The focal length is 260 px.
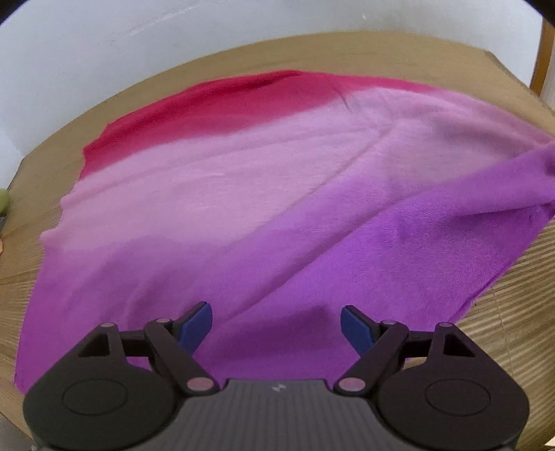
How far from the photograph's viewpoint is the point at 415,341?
0.085 meters

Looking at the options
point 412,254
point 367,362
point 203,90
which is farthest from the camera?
point 203,90

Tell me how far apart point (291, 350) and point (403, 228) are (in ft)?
0.431

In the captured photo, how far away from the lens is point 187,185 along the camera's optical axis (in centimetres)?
27.5

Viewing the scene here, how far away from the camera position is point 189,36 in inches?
18.30

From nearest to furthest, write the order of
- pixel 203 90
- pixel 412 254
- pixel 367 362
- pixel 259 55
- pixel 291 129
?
pixel 367 362 < pixel 412 254 < pixel 291 129 < pixel 203 90 < pixel 259 55

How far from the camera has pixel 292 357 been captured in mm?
177

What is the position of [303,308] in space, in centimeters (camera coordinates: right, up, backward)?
(1.8, -4.6, -18.5)

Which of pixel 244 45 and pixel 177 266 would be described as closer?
pixel 177 266

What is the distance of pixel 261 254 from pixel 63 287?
0.890 ft

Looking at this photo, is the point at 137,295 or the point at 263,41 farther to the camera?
the point at 263,41

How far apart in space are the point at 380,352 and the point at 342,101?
0.315m

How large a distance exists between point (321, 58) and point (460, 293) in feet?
1.561

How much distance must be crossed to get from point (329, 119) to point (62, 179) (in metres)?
0.536

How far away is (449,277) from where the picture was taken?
0.571 feet

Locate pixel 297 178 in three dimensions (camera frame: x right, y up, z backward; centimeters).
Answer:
(1.8, 6.3, -24.5)

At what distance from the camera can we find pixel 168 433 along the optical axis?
40 millimetres

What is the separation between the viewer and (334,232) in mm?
208

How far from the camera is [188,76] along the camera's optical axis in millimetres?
482

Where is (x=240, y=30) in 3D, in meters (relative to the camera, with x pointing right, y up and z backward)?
(-0.092, 0.518, -0.470)

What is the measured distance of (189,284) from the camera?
0.705 ft

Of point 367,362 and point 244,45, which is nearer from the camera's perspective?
point 367,362

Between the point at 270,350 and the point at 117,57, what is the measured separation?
0.767 meters
